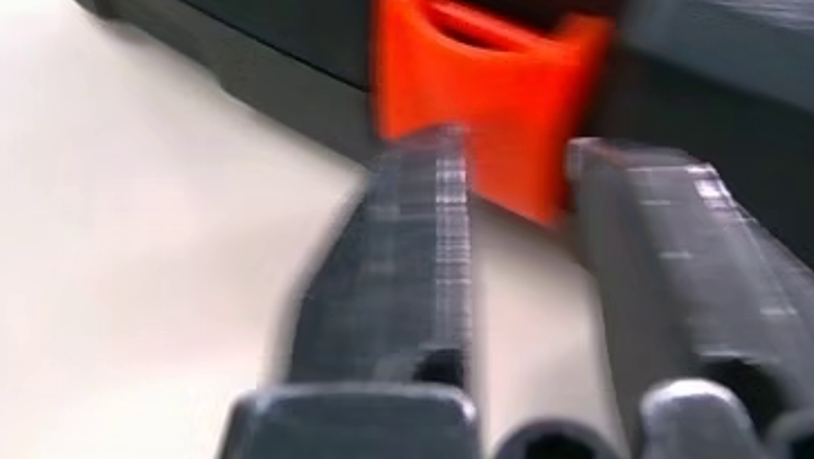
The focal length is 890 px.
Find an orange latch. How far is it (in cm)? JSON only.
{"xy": [450, 64], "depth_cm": 12.5}
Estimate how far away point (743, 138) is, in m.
0.114
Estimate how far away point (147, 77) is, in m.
0.180
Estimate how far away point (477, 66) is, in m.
0.123
